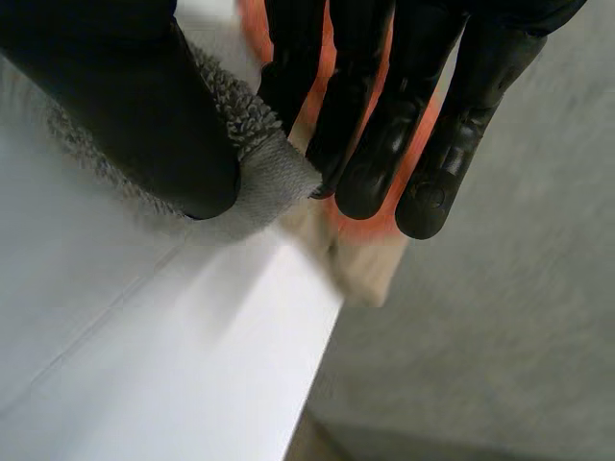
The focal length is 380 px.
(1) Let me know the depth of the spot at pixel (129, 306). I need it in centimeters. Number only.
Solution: 17.0
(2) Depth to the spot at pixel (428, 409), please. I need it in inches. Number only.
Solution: 40.4
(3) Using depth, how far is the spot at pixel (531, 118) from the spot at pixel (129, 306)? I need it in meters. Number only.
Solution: 0.625
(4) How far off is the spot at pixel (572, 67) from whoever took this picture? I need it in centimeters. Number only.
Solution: 52.8
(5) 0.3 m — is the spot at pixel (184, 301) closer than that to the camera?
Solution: Yes.
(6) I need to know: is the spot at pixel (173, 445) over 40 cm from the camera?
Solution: No.
